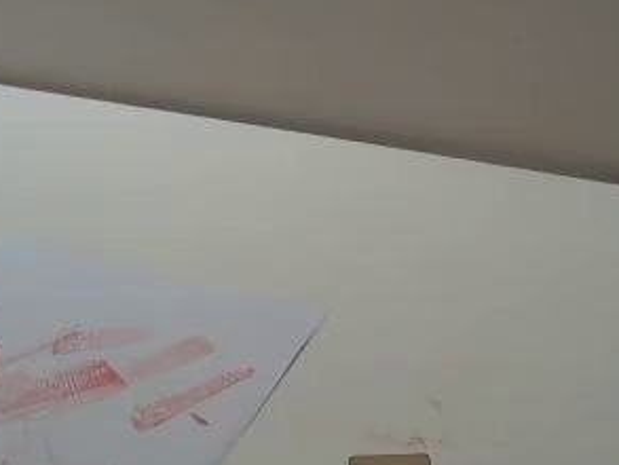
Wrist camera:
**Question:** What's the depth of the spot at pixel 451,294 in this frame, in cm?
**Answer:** 31.6

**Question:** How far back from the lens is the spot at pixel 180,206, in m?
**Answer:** 0.380

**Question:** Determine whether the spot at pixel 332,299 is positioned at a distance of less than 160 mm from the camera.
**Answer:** no

